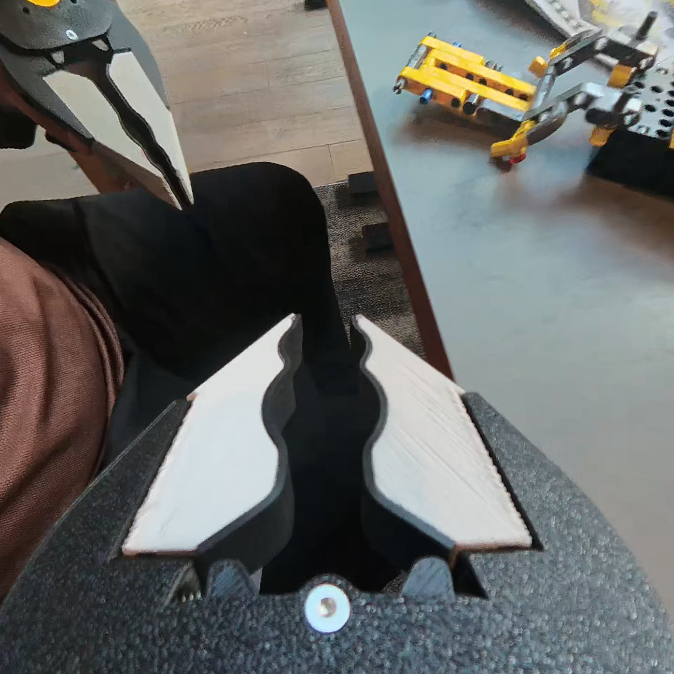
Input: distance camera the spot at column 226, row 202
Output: about 35.9 centimetres
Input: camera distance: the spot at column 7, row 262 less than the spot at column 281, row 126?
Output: yes
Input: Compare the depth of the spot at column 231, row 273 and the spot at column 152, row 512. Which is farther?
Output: the spot at column 231, row 273
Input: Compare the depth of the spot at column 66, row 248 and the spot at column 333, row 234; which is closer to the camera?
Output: the spot at column 66, row 248
